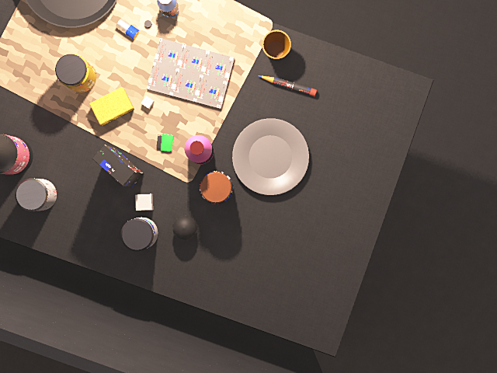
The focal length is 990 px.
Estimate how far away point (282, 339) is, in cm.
286.0
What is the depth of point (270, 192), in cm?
229.5
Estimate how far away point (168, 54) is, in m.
2.302
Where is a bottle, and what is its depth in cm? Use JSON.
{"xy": [199, 149], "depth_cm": 213.1}
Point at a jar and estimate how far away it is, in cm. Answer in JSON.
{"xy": [75, 73], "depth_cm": 217.4}
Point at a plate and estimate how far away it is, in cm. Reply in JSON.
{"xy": [270, 156], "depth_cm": 230.8}
